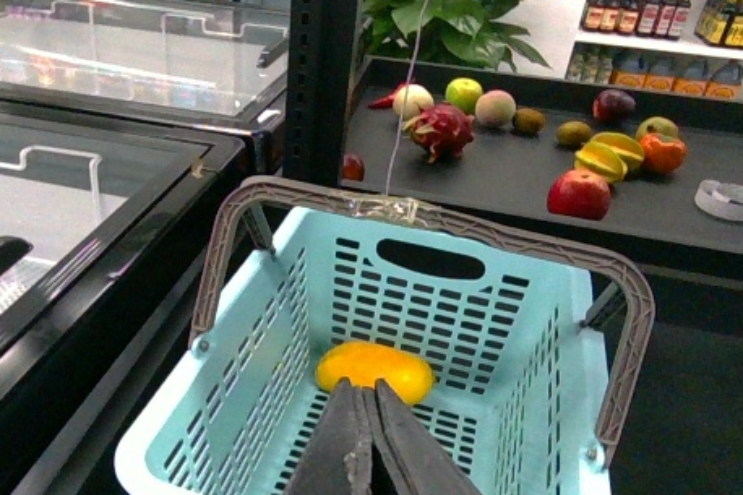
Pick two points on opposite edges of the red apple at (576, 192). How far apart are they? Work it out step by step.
Real span ≈ 9.2 cm
Opposite edges: (550, 188), (609, 197)
Span in the image = √((609 − 550)² + (197 − 188)²) = 60 px
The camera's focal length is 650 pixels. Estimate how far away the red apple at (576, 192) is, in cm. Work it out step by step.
Distance = focal length × real span ÷ span in the image = 650 × 9.2 ÷ 60 = 99.7 cm
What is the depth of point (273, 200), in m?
0.445
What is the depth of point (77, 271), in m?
0.609
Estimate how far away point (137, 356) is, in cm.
66.8
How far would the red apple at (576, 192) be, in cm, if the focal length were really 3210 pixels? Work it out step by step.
Distance = focal length × real span ÷ span in the image = 3210 × 9.2 ÷ 60 = 492.2 cm
